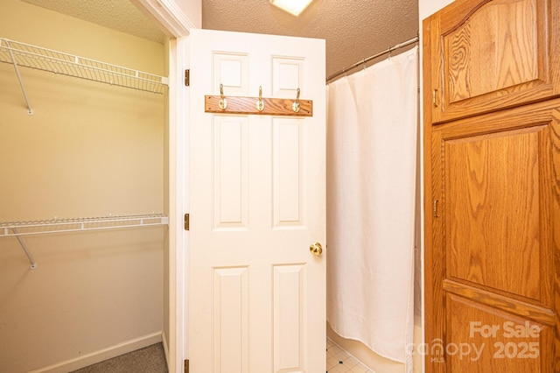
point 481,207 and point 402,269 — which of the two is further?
point 402,269

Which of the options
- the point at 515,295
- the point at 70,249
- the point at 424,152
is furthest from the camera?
the point at 70,249

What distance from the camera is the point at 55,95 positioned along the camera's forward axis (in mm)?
1481

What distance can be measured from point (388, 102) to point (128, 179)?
1.89 metres

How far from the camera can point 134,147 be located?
1734 mm

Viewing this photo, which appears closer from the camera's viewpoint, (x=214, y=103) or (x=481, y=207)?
(x=481, y=207)

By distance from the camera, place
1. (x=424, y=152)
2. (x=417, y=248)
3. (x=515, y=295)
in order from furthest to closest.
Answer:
(x=417, y=248), (x=424, y=152), (x=515, y=295)

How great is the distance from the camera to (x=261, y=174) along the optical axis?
1.22 m

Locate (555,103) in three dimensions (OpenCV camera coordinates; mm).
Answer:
(859, -258, 699)

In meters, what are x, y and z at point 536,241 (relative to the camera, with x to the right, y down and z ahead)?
(0.84, 0.18, 0.73)

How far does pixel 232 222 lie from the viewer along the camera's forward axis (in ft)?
3.96

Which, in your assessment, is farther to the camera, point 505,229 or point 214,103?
point 214,103

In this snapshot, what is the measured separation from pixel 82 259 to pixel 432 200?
2.18 meters

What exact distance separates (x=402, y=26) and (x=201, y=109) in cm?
148

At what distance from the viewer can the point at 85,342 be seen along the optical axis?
155cm

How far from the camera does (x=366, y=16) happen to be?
4.76ft

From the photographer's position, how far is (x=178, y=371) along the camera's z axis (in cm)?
119

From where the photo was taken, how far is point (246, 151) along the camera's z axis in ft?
4.00

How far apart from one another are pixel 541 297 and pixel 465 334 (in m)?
0.31

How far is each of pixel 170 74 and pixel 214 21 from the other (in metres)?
0.58

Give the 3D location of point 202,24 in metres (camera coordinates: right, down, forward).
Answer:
(-0.53, -1.10, 1.53)

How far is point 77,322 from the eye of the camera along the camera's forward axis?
1534mm

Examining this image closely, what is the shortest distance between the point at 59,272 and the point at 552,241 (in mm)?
2490
